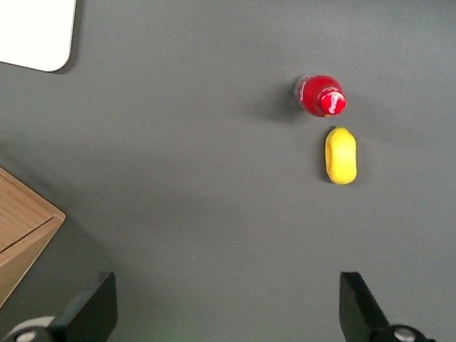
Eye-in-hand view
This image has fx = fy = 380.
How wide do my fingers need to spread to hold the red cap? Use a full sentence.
The red cap measures 0.028 m across.
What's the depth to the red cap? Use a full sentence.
The estimated depth of the red cap from the camera is 0.399 m.
